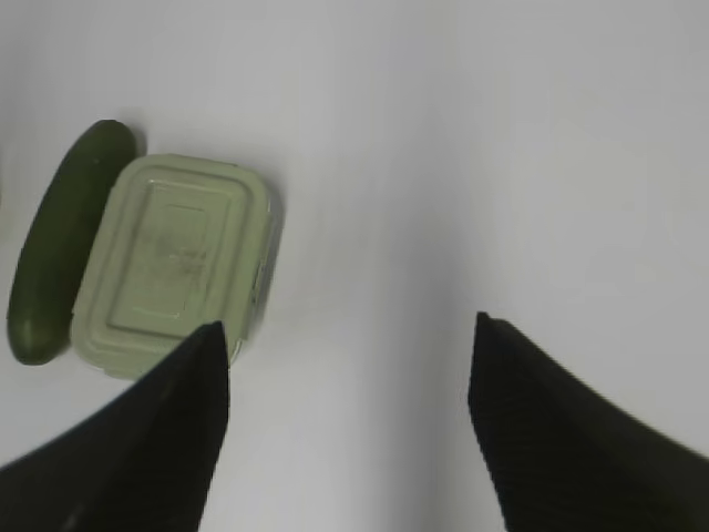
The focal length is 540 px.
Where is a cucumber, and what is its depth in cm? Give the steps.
Position in the image: (61, 237)
Edge pixels: (20, 361), (111, 119)
Size in the image = sqrt((111 - 20)^2 + (361 - 119)^2) = 259 px
Real size ≈ 17.5 cm
Depth = focal length * real size / size in the image = 540 * 17.5 / 259 = 36.5 cm
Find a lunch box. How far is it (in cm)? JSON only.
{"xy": [172, 267], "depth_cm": 34.0}
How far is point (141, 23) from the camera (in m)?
0.453
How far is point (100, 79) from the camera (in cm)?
43.7
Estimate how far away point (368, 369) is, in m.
0.387
